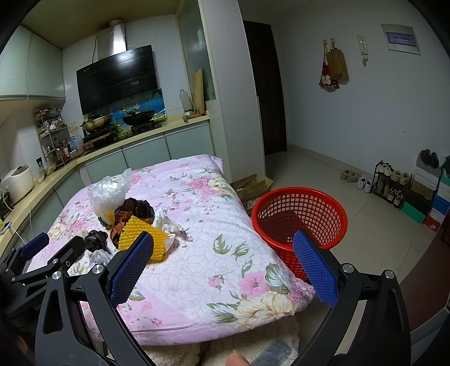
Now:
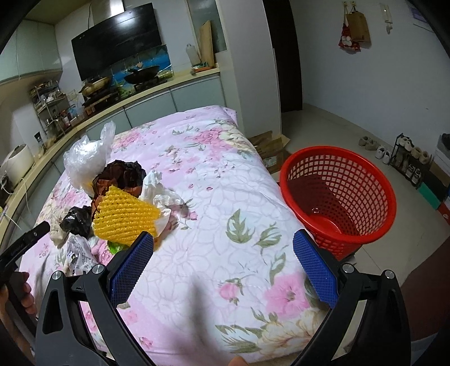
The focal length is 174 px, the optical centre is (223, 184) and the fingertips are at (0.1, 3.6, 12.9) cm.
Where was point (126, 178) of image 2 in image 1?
[137, 212]
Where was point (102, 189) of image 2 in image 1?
[122, 218]
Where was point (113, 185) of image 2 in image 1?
[133, 215]
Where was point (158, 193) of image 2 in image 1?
[165, 223]
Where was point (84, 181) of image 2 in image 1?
[105, 211]
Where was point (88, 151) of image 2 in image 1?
[113, 188]
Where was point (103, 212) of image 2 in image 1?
[127, 233]
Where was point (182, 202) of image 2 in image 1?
[182, 229]
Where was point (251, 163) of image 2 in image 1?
[231, 204]
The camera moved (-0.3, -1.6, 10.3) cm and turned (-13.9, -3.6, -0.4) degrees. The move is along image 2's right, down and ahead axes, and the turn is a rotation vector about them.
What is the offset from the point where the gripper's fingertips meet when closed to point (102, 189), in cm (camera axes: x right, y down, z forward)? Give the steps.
Same point in image 1: (122, 218)
Lens distortion: too large to triangulate
Depth by eye ≈ 20.2 cm
Right of the camera ≈ -17.2 cm
Down from the camera ≈ 0.6 cm
Offset = (right, down, depth) − fingertips = (-17.2, 0.6, 20.2) − (0.1, 3.6, 12.9) = (-17.3, -3.0, 7.3) cm
Between the fingers? no
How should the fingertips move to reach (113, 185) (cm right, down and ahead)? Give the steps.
Same point in image 1: (133, 215)
Lens distortion: large, but it mostly cancels out here
With the camera's turn undone = (133, 215) rotated by (13.9, 3.6, 0.4) degrees = (147, 172)
Shift in x = 147 − 113 = 34 px
Pixels from centre = 147 − 223 = -76 px
Depth = (focal length × move right − pixels from centre × move ahead) ÷ shift = (174 × (-0.3) − (-76) × 10.3) ÷ 34 = (-52.2 − (-782.8)) ÷ 34 = 730.6 ÷ 34 = 21.5 cm
Right of the camera ≈ -16.0 cm
Down from the camera ≈ 0.0 cm
Offset = (right, down, depth) − fingertips = (-16.0, 0.0, 21.5) − (0.1, 3.6, 12.9) = (-16.1, -3.6, 8.6) cm
Between the fingers? no
